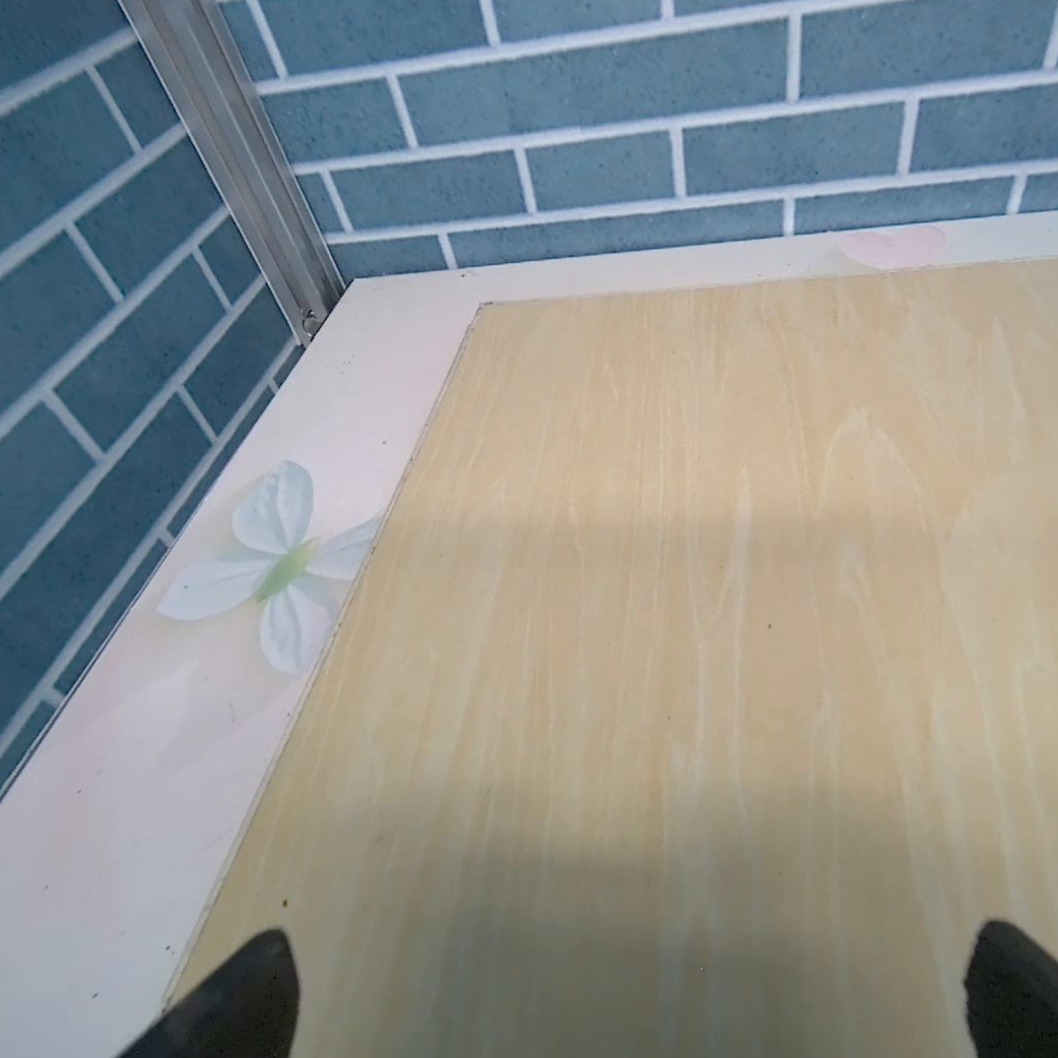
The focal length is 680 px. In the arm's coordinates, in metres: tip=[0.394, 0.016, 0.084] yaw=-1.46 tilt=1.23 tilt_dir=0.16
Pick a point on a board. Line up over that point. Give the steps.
Board: pixel (839, 579)
Spot straight below the gripper: (668, 1031)
Gap right in the image ≈ 0.055 m
Gap up in the image ≈ 0.105 m
Image right, in the arm's axes = (cos(yaw), sin(yaw)) = (cos(-1.46), sin(-1.46)) = (0.111, -0.994)
Image up, in the arm's axes = (-sin(yaw), cos(yaw)) = (0.994, 0.111)
Move = gap right * image right + gap up * image up = 0.055 * (0.111, -0.994) + 0.105 * (0.994, 0.111) = (0.110, -0.043) m
Target = tip + move = (0.394, 0.016) + (0.110, -0.043) = (0.504, -0.027) m
Length of the move = sqrt(0.110^2 + (-0.043)^2) = 0.118 m
Lined up already (within 0.02 m)? 0.118 >= 0.02, so no
